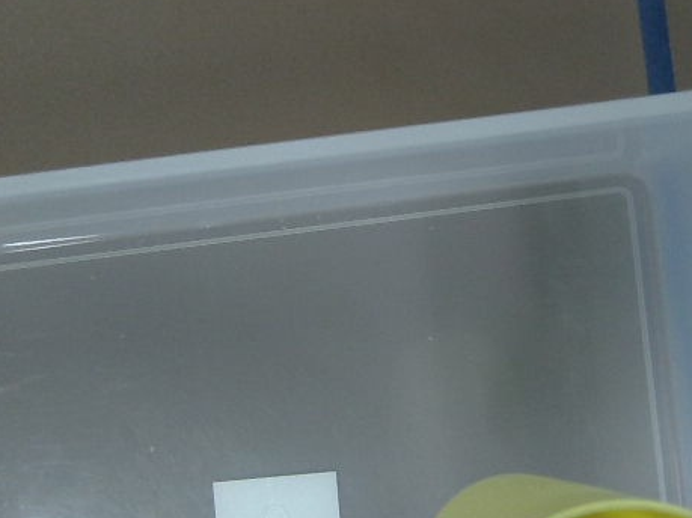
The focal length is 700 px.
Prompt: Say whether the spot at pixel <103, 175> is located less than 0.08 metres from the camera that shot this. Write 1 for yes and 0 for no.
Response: 0

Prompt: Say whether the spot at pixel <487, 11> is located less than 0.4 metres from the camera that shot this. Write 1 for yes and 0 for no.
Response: 1

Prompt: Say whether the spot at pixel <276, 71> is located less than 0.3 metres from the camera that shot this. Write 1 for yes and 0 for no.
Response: 1

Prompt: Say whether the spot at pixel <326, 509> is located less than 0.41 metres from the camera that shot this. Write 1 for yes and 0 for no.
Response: 1

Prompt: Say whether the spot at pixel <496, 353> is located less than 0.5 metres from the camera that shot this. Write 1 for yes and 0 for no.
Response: 1

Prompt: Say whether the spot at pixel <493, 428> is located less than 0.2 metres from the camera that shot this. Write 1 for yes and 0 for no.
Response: 0

